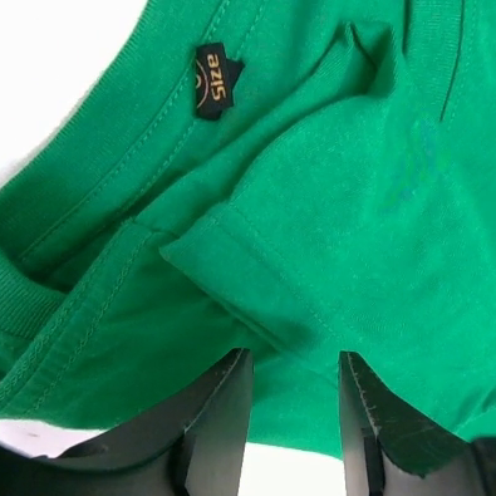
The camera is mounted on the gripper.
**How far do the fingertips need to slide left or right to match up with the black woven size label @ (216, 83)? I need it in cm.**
2.0cm left

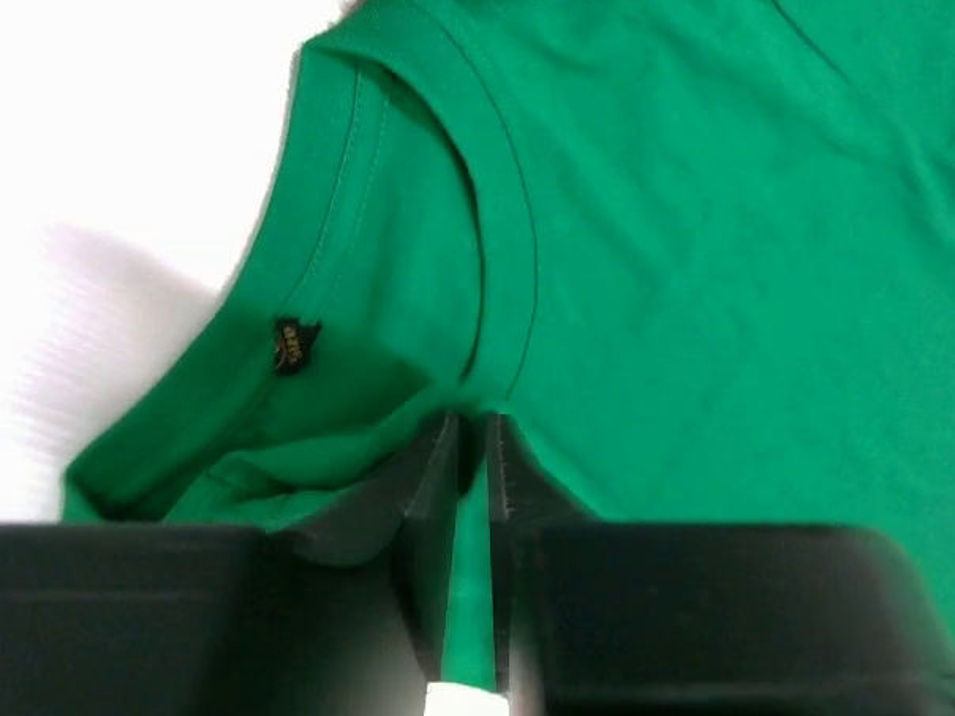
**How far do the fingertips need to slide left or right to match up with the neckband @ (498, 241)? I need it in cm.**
0.6cm right

